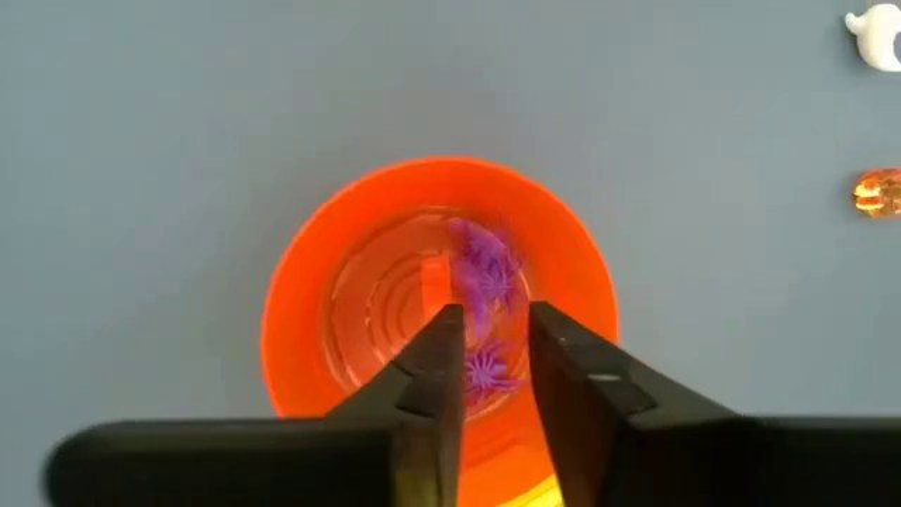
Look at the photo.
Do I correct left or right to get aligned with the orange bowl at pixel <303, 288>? left
